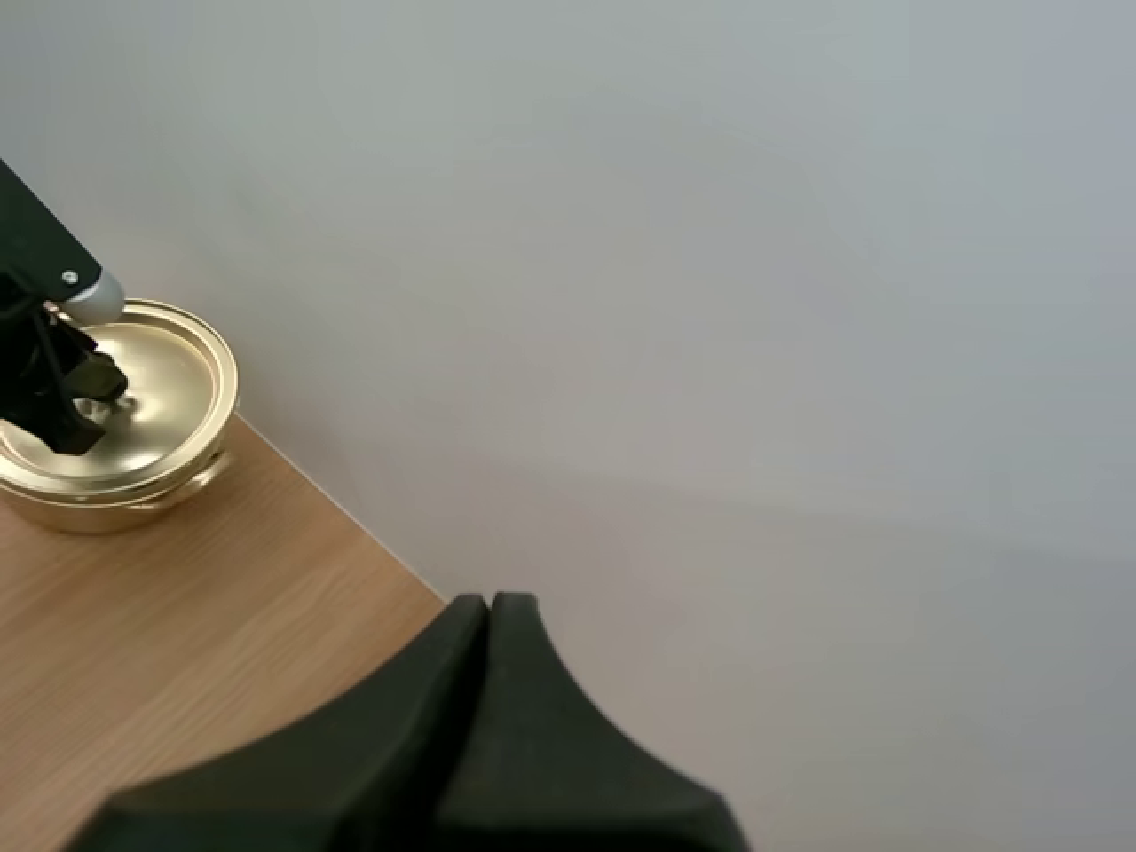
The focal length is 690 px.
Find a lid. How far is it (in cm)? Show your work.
Location: (174, 407)
Edge pixels: (47, 499), (205, 324)
Span in the image = √((205 - 47)² + (499 - 324)²) = 236 px
True span ≈ 16.4 cm
Distance = focal length × true span / span in the image = 690 × 16.4 / 236 = 47.9 cm
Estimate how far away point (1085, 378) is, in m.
0.285
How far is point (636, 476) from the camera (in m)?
0.435
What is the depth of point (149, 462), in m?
0.485
